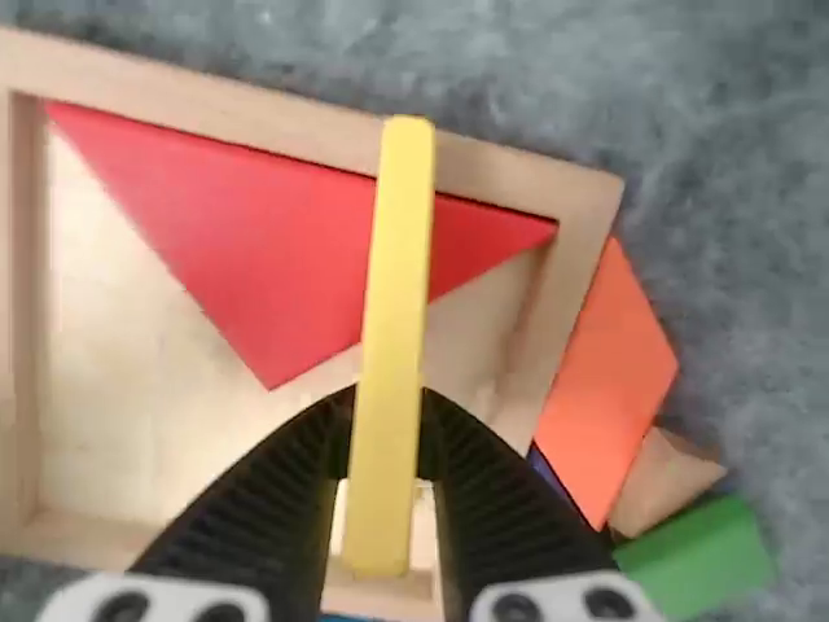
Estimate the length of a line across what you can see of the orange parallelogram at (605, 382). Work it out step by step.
Real size ≈ 2.3 cm
Opposite edges: (561, 366), (659, 403)
Size in the image = √((659 - 561)² + (403 - 366)²) = 105 px
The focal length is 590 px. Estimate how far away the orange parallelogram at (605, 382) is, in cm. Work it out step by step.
Depth = focal length · real size / size in the image = 590 · 2.3 / 105 = 12.9 cm
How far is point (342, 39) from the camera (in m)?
0.11
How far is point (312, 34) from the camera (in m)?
0.11
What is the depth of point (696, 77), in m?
0.11
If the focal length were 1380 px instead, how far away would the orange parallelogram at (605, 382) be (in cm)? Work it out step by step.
Depth = focal length · real size / size in the image = 1380 · 2.3 / 105 = 30.2 cm
